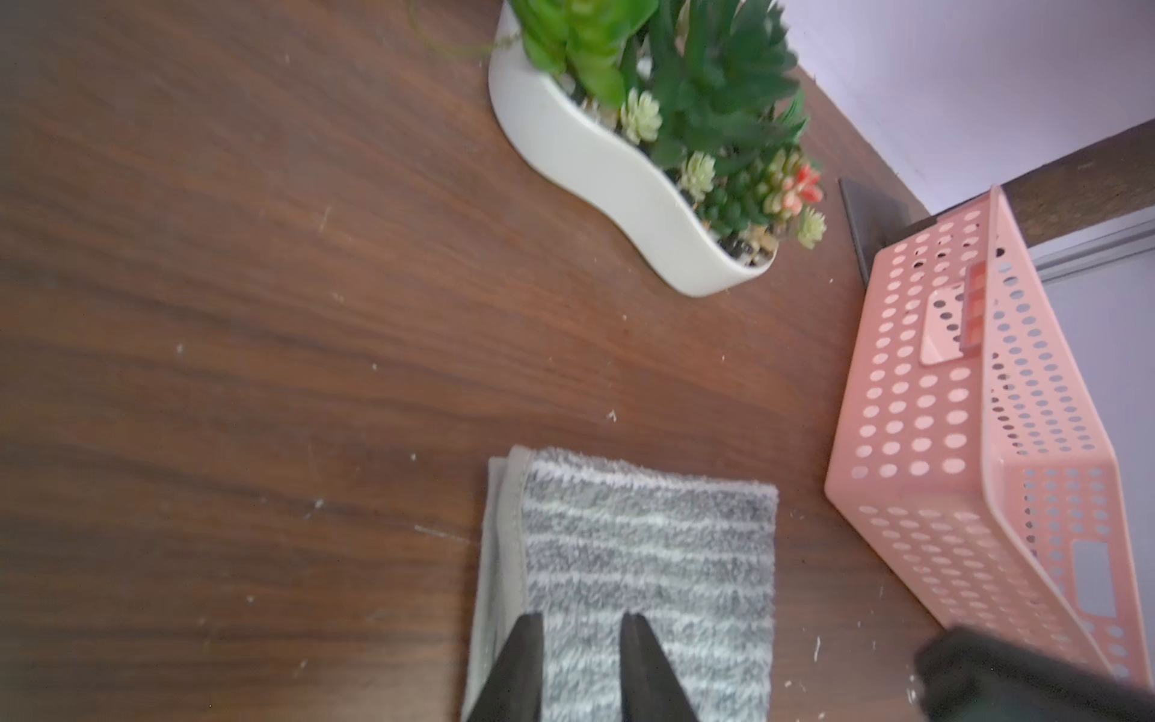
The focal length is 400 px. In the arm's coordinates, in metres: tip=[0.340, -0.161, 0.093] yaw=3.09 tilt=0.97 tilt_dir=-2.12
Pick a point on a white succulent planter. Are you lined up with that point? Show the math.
White succulent planter: at (563, 144)
Where the gripper would land if it went straight down: (479, 597)
Error right in the picture ≈ 0.007 m
Error up in the picture ≈ 0.165 m
Picture right, in the arm's axes = (cos(yaw), sin(yaw)) = (cos(3.09), sin(3.09)) = (-0.999, 0.052)
Picture up, in the arm's axes = (-sin(yaw), cos(yaw)) = (-0.052, -0.999)
Move = error right × picture right + error up × picture up = 0.007 × (-0.999, 0.052) + 0.165 × (-0.052, -0.999) = (-0.016, -0.164) m
New position = tip + move = (0.340, -0.161) + (-0.016, -0.164) = (0.324, -0.325) m
Distance to move = √((-0.016)² + (-0.164)²) = 0.165 m
Lined up (within 0.02 m)? 0.165 ≥ 0.02, so no
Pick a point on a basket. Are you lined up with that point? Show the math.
Basket: at (972, 477)
Where the gripper would land if it went straight down: (479, 597)
Error right in the picture ≈ 0.207 m
Error up in the picture ≈ 0.045 m
Picture right, in the arm's axes = (cos(yaw), sin(yaw)) = (cos(3.09), sin(3.09)) = (-0.999, 0.052)
Picture up, in the arm's axes = (-sin(yaw), cos(yaw)) = (-0.052, -0.999)
Move = error right × picture right + error up × picture up = 0.207 × (-0.999, 0.052) + 0.045 × (-0.052, -0.999) = (-0.209, -0.034) m
New position = tip + move = (0.340, -0.161) + (-0.209, -0.034) = (0.131, -0.195) m
Distance to move = √((-0.209)² + (-0.034)²) = 0.212 m
Lined up (within 0.02 m)? 0.212 ≥ 0.02, so no
